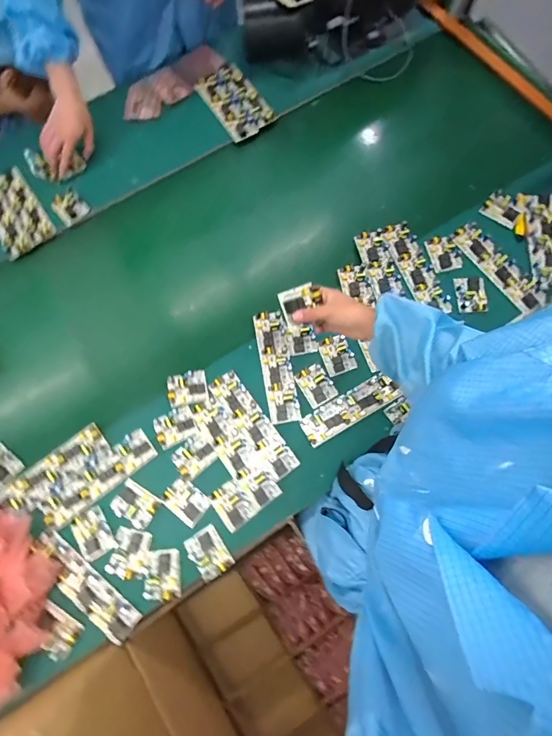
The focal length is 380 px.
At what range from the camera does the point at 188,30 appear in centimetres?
107.1

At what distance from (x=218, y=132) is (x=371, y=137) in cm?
60.4

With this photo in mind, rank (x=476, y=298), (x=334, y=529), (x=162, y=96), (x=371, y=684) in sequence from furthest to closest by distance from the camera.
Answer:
1. (x=162, y=96)
2. (x=476, y=298)
3. (x=334, y=529)
4. (x=371, y=684)

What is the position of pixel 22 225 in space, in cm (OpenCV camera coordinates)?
(-62.2, -35.1, 92.9)

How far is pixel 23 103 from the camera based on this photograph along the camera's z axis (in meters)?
1.072

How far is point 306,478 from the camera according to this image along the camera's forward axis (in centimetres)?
75.8

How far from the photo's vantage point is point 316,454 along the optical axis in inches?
30.23

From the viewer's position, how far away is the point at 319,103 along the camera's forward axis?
1225 mm

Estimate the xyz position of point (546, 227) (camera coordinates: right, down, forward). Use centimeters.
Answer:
(62.4, -32.5, 87.3)

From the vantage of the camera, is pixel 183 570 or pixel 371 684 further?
pixel 183 570

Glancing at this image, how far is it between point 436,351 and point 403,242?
44.1cm

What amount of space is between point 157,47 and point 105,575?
1.360 metres

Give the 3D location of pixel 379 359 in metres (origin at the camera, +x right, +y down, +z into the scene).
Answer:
(0.157, -0.014, 0.571)

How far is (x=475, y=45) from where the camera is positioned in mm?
1149

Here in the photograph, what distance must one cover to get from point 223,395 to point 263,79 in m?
1.100

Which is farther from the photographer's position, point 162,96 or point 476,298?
point 162,96

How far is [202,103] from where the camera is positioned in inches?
40.43

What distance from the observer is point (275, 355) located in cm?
81.1

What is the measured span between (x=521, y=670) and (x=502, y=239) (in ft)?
2.936

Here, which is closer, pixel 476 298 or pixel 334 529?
pixel 334 529

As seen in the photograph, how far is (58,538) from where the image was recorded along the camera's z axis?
732 millimetres

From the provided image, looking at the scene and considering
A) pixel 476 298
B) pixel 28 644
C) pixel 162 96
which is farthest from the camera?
pixel 162 96

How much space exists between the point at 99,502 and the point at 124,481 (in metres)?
0.062
